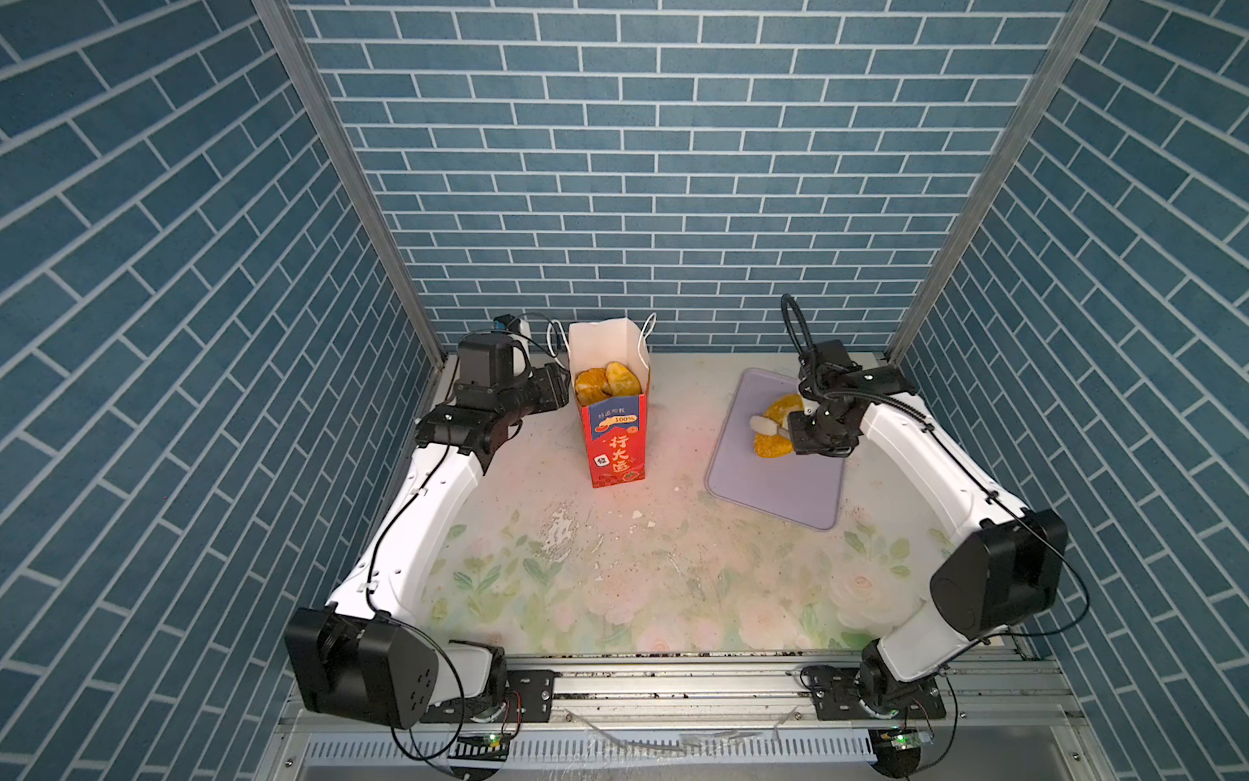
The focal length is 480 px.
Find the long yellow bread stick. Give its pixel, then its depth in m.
(619, 381), 0.987 m
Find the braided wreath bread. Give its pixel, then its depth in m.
(589, 390), 0.965 m
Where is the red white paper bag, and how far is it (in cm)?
(607, 362), 102.5 cm
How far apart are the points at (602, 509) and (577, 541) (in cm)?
8.1
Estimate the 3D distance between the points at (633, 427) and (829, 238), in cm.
59.3
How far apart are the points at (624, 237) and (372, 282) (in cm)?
53.5
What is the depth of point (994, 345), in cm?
92.3
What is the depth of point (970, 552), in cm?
44.8
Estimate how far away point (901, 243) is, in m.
1.04
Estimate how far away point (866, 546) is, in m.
0.92
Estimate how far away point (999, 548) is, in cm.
43.5
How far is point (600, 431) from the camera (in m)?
0.85
